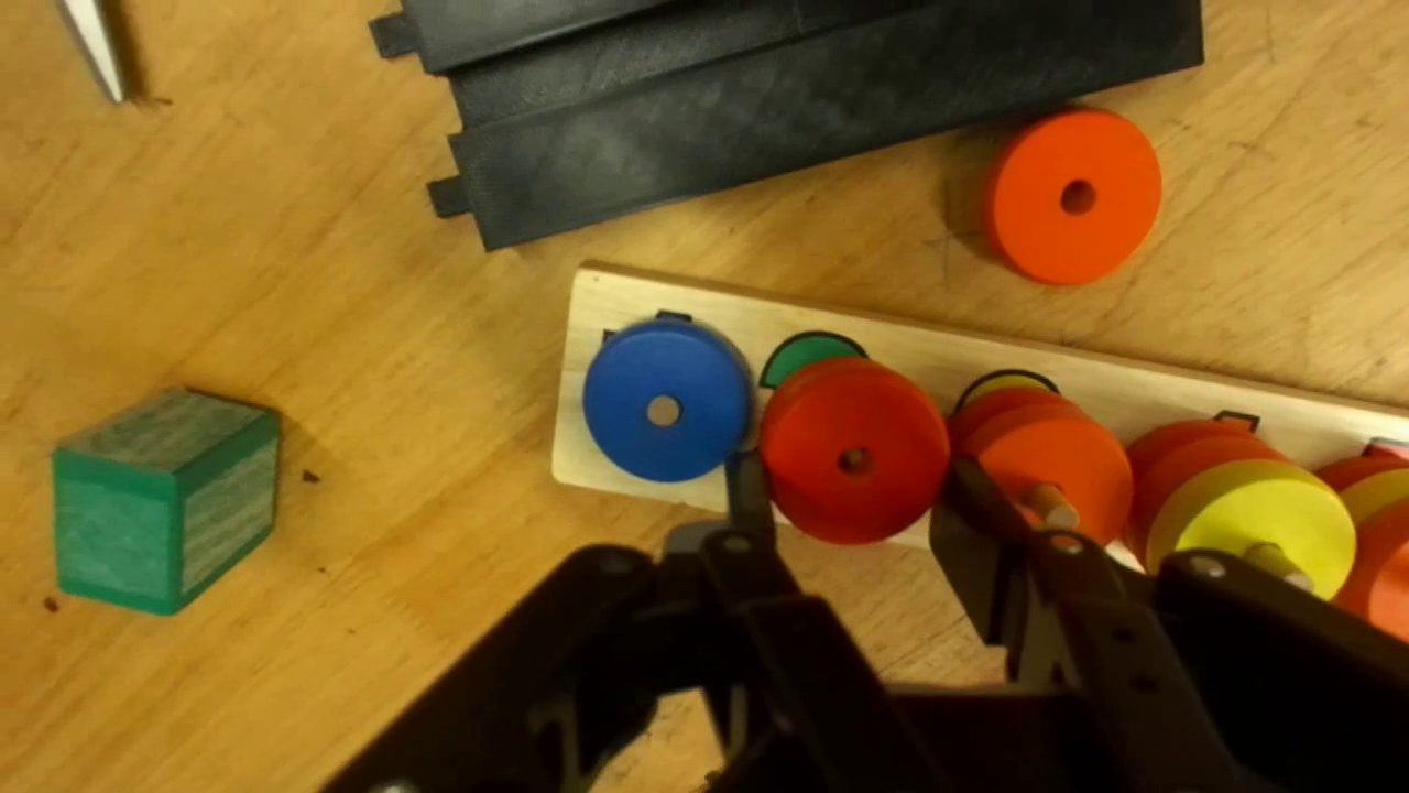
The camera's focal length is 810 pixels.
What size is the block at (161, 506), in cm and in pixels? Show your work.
Physical size ~ 5.3 cm
Edges: (155, 615), (169, 390)
Size in pixels = sqrt((169 - 155)**2 + (615 - 390)**2) = 225 px
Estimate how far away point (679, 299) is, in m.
0.185
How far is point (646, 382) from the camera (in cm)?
18.5
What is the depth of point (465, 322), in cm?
19.7
